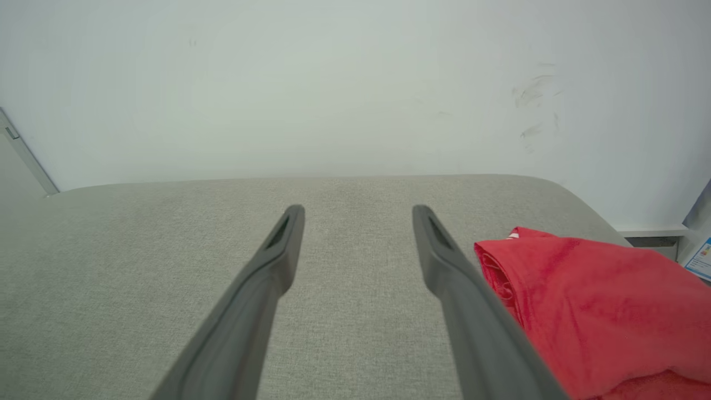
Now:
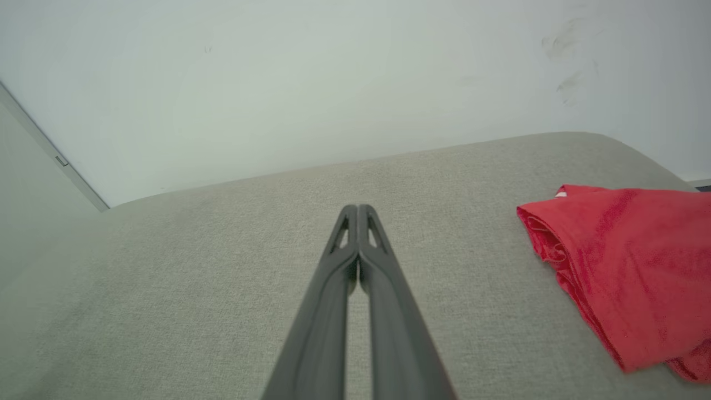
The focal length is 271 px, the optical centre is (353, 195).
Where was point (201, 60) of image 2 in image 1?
[185, 54]
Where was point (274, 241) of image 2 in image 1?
[239, 251]
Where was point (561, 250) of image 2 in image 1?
[509, 288]
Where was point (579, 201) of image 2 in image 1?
[528, 244]
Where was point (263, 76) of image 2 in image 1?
[247, 80]
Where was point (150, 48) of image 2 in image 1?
[132, 32]
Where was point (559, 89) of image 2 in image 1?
[522, 135]
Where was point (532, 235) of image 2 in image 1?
[485, 271]
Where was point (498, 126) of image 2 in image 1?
[466, 161]
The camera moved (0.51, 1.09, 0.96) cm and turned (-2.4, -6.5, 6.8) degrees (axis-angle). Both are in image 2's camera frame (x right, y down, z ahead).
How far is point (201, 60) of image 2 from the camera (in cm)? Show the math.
Match in image 1: (185, 54)
Lens distortion: small
With the camera's turn undone = (185, 54) rotated by (2.4, 6.5, -6.8) degrees = (207, 67)
Disparity in y = 67 − 60 = 7 px, too small to triangulate
Estimated depth ≈ 62.0 cm
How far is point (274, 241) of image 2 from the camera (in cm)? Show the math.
Match in image 1: (239, 251)
Lens distortion: small
With the camera's turn undone = (239, 251) rotated by (2.4, 6.5, -6.8) degrees = (281, 248)
Disparity in x = 281 − 274 = 7 px, too small to triangulate
Estimated depth ≈ 35.1 cm
